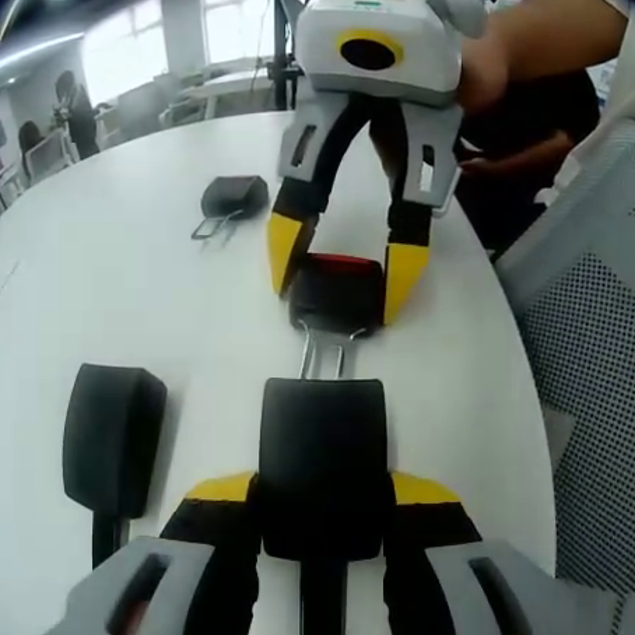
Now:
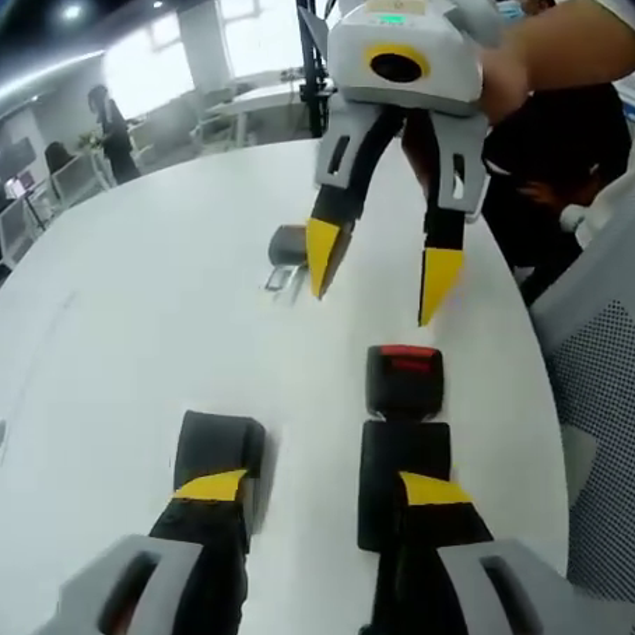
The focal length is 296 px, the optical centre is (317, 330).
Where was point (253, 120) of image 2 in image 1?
[223, 105]
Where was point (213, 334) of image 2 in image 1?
[133, 288]
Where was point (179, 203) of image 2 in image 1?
[129, 171]
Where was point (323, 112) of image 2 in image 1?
[291, 89]
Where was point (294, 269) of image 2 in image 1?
[226, 218]
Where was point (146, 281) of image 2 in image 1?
[82, 243]
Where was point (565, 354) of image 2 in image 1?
[539, 313]
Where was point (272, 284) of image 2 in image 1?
[200, 232]
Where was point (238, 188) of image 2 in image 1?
[188, 154]
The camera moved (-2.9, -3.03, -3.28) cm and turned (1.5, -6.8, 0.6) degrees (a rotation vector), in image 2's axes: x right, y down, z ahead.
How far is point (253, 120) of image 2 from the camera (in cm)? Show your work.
Match in image 1: (223, 105)
Lens distortion: too large to triangulate
Depth ≈ 191.3 cm
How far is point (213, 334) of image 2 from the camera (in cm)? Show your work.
Match in image 1: (133, 288)
Lens distortion: too large to triangulate
Depth ≈ 24.7 cm
